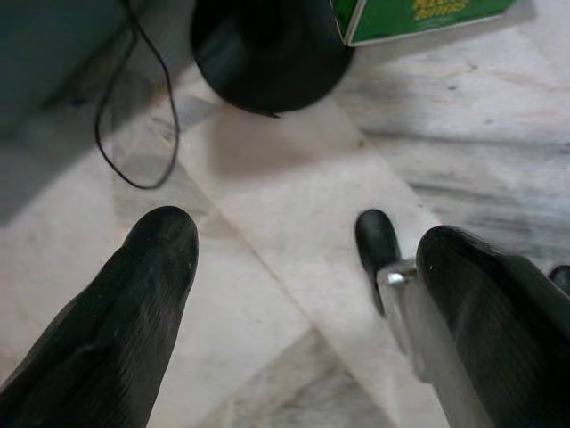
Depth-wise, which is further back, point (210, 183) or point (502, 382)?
point (210, 183)
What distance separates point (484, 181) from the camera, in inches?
24.8
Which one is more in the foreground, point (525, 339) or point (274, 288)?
point (525, 339)
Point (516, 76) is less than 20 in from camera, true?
nope
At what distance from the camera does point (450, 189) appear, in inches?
25.0
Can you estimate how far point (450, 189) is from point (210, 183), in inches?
16.9
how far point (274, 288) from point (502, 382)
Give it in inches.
23.7
